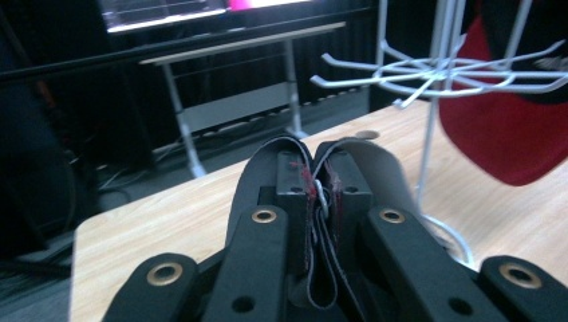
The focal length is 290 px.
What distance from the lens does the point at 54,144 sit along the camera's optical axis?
1221 millimetres

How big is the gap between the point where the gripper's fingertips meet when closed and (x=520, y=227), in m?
0.37

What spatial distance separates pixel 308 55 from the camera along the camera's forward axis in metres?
2.45

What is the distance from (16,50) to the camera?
1.47 meters

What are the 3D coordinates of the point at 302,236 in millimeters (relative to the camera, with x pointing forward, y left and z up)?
(81, -5, -21)

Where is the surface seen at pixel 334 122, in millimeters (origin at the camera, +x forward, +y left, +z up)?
(2297, -394, 306)

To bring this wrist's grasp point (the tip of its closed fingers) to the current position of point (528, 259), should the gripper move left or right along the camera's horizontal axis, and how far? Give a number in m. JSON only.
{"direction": "right", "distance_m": 0.252}

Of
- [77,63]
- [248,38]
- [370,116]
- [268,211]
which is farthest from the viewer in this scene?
[248,38]

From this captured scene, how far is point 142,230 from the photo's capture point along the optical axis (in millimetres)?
434

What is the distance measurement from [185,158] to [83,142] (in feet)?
1.98

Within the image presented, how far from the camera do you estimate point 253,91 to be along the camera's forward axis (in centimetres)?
188.8

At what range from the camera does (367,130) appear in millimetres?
641

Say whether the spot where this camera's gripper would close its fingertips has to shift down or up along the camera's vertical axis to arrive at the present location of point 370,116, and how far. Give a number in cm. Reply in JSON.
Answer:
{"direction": "up", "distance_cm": 11.9}

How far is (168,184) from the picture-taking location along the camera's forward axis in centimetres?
174.9

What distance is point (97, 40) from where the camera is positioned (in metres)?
1.33

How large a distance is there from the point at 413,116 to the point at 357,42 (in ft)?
7.21

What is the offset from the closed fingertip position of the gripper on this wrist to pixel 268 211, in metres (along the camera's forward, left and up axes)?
(-0.038, 0.014, -0.005)

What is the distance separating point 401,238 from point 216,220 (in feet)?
1.30

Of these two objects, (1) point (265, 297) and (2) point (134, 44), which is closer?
(1) point (265, 297)

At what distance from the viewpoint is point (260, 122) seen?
8.070 feet

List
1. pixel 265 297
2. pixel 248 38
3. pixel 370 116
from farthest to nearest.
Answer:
pixel 248 38
pixel 370 116
pixel 265 297

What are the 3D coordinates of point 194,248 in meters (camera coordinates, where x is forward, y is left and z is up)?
(0.386, 0.119, -0.116)

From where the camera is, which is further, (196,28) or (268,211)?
(196,28)

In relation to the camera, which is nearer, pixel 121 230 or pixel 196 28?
pixel 121 230

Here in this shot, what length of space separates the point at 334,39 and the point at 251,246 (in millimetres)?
2702

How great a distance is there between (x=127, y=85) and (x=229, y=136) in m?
0.91

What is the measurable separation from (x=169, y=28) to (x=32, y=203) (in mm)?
1010
